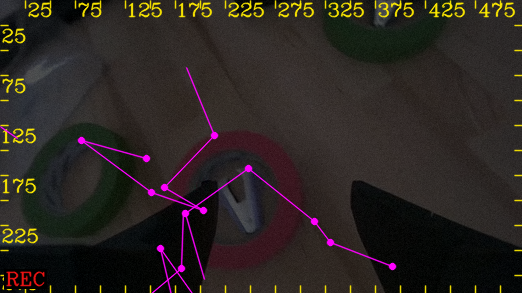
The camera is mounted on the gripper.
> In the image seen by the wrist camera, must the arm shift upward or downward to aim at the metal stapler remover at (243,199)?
down
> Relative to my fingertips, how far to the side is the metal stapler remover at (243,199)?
left 2.8 centimetres
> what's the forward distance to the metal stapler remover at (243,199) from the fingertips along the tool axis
approx. 11.1 centimetres
